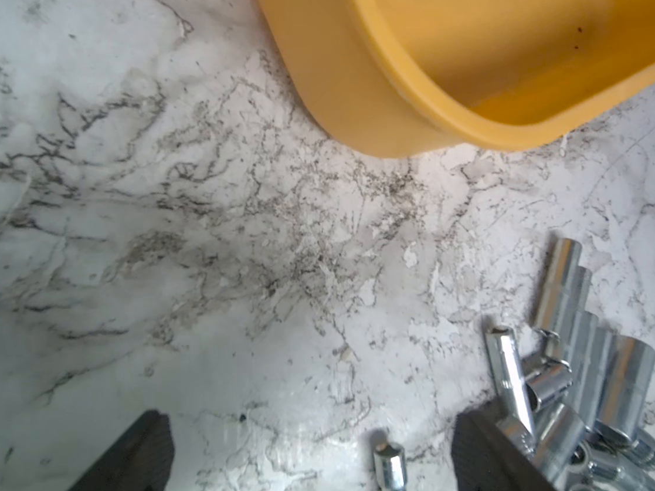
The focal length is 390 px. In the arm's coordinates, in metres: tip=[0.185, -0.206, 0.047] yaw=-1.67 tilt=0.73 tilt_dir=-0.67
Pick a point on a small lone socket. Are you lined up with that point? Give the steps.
Small lone socket: at (391, 470)
Where the gripper would land if lowered vertically: (253, 383)
Gap right in the picture ~ 0.048 m
Gap up in the picture ~ -0.031 m
Picture right, in the arm's axes = (cos(yaw), sin(yaw)) = (cos(-1.67), sin(-1.67)) = (-0.099, -0.995)
Picture up, in the arm's axes = (-sin(yaw), cos(yaw)) = (0.995, -0.099)
Move = gap right * picture right + gap up * picture up = 0.048 * (-0.099, -0.995) + (-0.031) * (0.995, -0.099) = (-0.036, -0.045) m
Goal = tip + move = (0.185, -0.206) + (-0.036, -0.045) = (0.149, -0.251) m
Length of the move = sqrt((-0.036)**2 + (-0.045)**2) = 0.058 m
Lined up (within 0.02 m)? 0.058 >= 0.02, so no
